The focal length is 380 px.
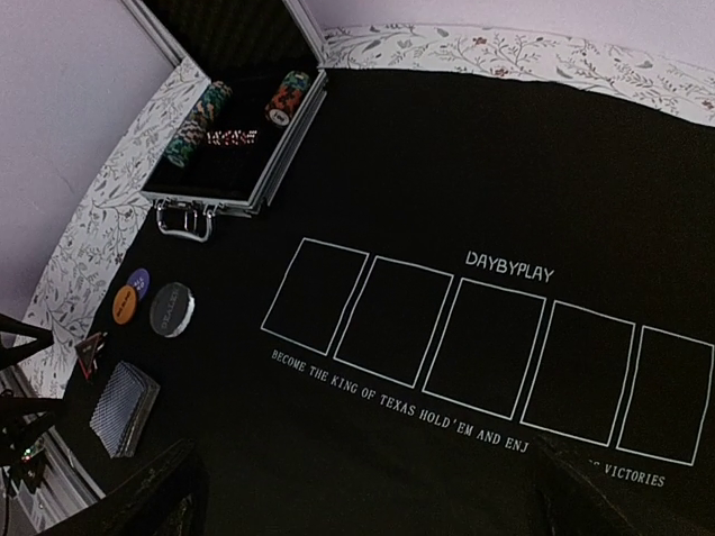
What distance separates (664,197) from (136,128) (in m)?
0.795

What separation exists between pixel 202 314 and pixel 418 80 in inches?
13.96

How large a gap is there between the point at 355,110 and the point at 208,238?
0.222 metres

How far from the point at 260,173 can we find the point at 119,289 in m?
0.241

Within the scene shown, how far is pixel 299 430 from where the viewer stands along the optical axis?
0.938 ft

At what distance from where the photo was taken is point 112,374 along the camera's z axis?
34.2 cm

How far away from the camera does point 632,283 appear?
24.9 cm

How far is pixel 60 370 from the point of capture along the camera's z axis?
0.412 meters

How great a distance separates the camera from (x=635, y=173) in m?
0.281

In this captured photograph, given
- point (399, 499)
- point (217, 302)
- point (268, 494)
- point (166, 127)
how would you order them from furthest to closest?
point (166, 127) → point (217, 302) → point (268, 494) → point (399, 499)

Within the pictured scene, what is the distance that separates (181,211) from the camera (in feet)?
1.440

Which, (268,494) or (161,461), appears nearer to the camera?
(161,461)

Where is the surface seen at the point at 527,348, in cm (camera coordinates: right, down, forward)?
(12.5, 6.0, 25.9)

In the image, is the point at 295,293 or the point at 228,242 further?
the point at 228,242

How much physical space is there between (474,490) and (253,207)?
319 mm

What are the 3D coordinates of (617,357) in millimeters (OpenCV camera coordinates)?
(192, 67, 232)

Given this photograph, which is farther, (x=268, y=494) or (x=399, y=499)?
(x=268, y=494)

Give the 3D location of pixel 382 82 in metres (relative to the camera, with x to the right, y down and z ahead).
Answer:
(0.030, -0.225, 0.428)

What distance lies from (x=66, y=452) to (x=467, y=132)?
1.991 feet

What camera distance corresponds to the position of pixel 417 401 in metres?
0.269

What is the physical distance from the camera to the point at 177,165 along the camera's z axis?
46.6cm

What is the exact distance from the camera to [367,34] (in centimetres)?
49.2

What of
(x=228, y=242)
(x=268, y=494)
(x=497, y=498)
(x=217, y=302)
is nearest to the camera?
(x=497, y=498)
